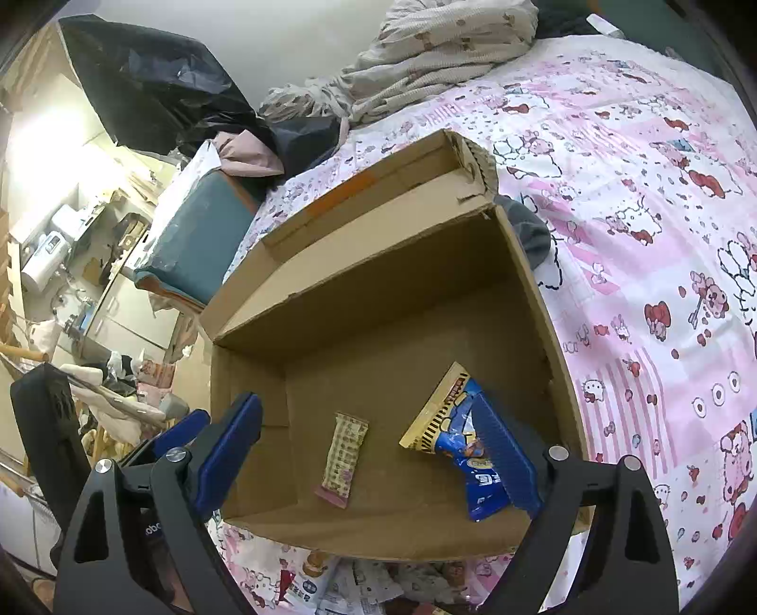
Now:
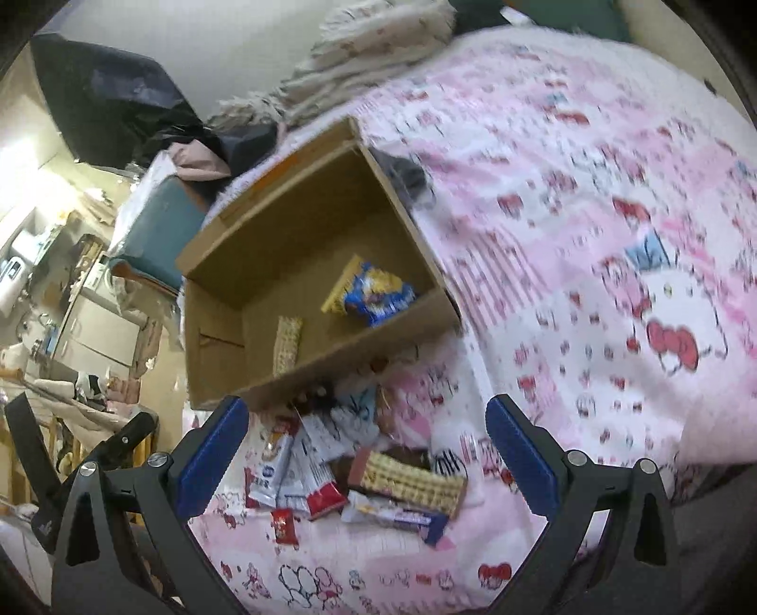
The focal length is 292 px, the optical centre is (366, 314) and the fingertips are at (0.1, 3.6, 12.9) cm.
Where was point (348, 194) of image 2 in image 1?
[456, 260]
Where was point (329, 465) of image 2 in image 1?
[382, 605]
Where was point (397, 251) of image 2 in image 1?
[512, 364]
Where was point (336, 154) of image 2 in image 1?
[455, 212]
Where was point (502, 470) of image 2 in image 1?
out of view
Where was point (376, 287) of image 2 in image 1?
[484, 437]
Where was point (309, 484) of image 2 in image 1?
out of view
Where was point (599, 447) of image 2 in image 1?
out of view
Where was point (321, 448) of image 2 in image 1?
[376, 588]
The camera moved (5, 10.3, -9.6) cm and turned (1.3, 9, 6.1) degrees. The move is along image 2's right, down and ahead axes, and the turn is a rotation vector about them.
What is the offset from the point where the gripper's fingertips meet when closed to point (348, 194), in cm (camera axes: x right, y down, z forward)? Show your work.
Match in image 1: (456, 260)
Lens distortion: too large to triangulate
Estimated depth ≈ 31.0 cm
Right of the camera ≈ -2.0 cm
Down from the camera ≈ -13.6 cm
Offset = (right, down, depth) - fingertips = (-2.0, -13.6, 31.0) - (0.1, 3.6, 12.9) = (-2.1, -17.2, 18.1) cm
Between the fingers? no
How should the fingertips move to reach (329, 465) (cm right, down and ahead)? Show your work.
Match in image 1: (382, 605)
Lens distortion: too large to triangulate
Estimated depth ≈ 24.6 cm
Right of the camera ≈ -3.5 cm
Down from the camera ≈ 14.1 cm
Offset = (right, down, depth) - fingertips = (-3.5, 14.1, 24.6) - (0.1, 3.6, 12.9) = (-3.6, 10.5, 11.7) cm
Between the fingers? no
